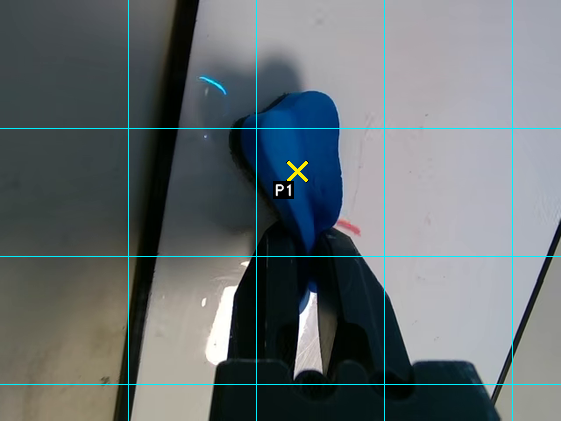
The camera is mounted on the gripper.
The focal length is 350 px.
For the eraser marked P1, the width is 4.1cm.
